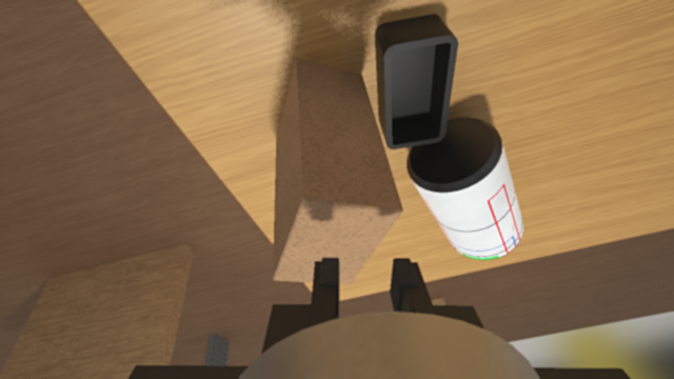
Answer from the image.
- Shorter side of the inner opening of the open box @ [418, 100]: 3.3 centimeters
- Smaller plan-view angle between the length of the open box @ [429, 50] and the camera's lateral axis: 82 deg
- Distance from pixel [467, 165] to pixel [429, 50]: 7.7 centimeters
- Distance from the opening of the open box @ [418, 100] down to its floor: 2.5 centimeters
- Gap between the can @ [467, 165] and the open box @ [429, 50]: 0.7 centimeters
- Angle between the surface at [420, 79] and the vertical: 90 deg
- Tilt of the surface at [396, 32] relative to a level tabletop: 90 deg
